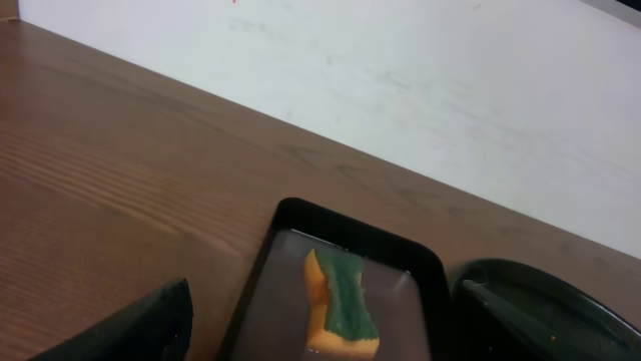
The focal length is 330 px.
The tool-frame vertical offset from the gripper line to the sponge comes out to 5.5 inches down.
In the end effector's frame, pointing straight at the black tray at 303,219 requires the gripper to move down.
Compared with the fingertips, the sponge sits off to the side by 0.6 inches to the right.
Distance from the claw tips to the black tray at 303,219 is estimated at 10.5 inches.
